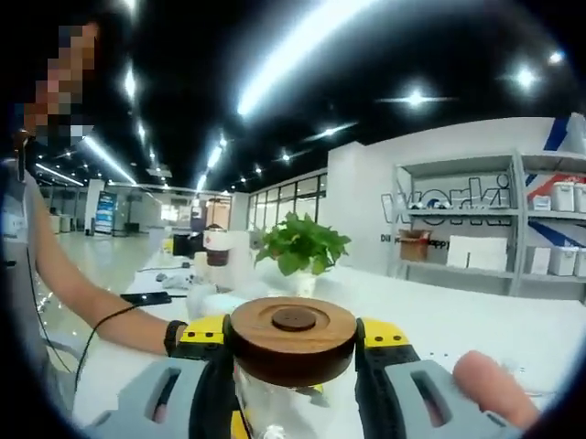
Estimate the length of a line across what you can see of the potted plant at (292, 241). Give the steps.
Real span ≈ 27.0 cm
Edge pixels: (273, 226), (327, 269)
Span in pixels = √((327 - 273)² + (269 - 226)²) = 69 px
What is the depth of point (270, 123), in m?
2.981
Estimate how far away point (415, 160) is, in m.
1.835
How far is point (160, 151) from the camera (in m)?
3.500
